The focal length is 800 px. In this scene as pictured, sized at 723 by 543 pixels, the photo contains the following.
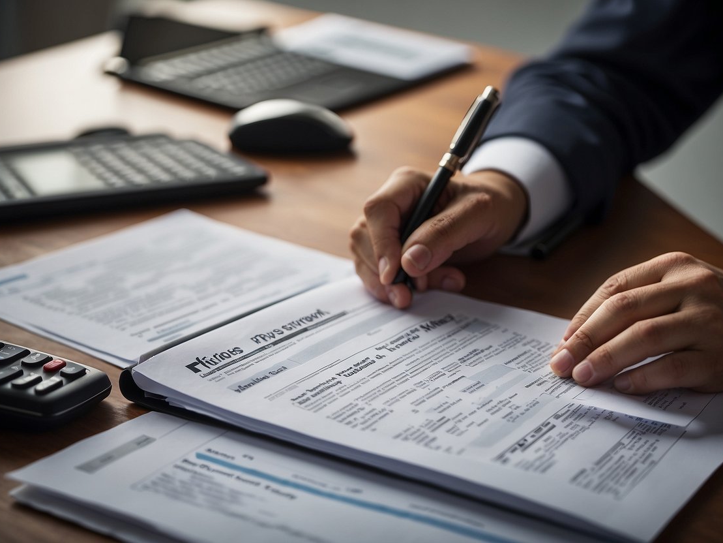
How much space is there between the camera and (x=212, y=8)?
5.40ft

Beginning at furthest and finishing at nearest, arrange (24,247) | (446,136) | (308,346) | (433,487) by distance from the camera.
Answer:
(446,136)
(24,247)
(308,346)
(433,487)

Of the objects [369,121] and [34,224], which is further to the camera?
[369,121]

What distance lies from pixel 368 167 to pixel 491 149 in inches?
6.8

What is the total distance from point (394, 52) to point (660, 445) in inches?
41.8

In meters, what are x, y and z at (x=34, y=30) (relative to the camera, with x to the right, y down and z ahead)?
(-0.95, -0.70, 2.31)

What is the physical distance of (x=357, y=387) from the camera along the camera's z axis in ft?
1.73

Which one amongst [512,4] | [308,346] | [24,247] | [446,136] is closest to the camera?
[308,346]

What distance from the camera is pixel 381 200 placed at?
71 cm

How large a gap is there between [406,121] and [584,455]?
75 centimetres

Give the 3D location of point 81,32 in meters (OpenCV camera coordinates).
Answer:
(-0.81, -0.69, 2.31)

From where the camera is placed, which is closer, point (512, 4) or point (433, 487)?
point (433, 487)

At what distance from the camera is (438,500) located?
436mm

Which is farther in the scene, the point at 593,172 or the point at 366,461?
the point at 593,172

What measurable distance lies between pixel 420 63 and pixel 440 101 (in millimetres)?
164

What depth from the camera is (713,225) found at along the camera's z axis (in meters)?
2.19

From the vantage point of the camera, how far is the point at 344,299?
0.66m

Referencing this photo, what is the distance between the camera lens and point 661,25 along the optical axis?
1070mm

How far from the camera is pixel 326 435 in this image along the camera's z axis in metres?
0.47

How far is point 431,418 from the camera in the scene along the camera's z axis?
1.62 feet

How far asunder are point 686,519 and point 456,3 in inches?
87.4

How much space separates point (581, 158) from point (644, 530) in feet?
1.75

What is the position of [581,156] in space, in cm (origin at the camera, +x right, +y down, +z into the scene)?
(24, -12, 87)
